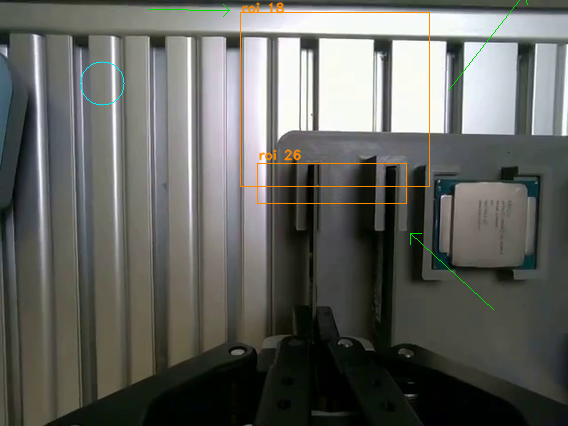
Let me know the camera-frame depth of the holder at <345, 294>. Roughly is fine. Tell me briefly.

18 cm.

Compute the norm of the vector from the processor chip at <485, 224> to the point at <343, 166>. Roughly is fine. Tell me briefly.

Straight line: 8 cm.

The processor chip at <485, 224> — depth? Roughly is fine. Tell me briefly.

The processor chip at <485, 224> sits about 17 cm away.

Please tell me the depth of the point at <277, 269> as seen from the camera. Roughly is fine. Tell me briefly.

Close to 19 cm.

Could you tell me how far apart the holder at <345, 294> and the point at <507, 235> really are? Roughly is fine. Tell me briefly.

About 8 cm, straight-line.

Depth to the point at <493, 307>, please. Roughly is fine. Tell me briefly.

It's roughly 19 cm from the lens.

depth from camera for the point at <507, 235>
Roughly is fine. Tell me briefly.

Estimated at 17 cm.

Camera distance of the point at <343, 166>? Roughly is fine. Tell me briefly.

That's 18 cm.

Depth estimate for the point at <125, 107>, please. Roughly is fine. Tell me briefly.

Approximately 19 cm.

